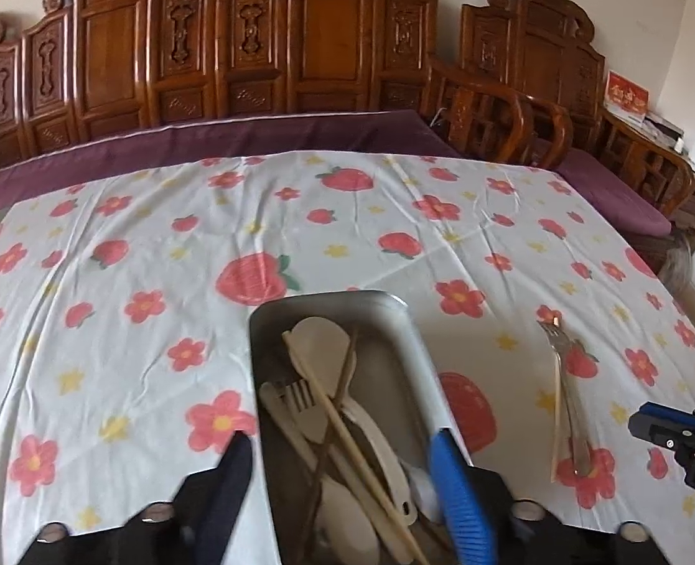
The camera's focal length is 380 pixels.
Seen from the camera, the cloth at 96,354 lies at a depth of 29.2 centimeters.
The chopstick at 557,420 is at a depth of 28.6 centimeters.
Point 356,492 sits 22.1 centimeters from the camera.
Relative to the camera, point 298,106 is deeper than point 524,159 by 34.6 centimeters.
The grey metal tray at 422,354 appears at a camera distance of 26.5 centimeters.
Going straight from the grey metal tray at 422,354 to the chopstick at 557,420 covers 15.0 centimeters.
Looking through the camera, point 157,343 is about 30.9 centimeters away.
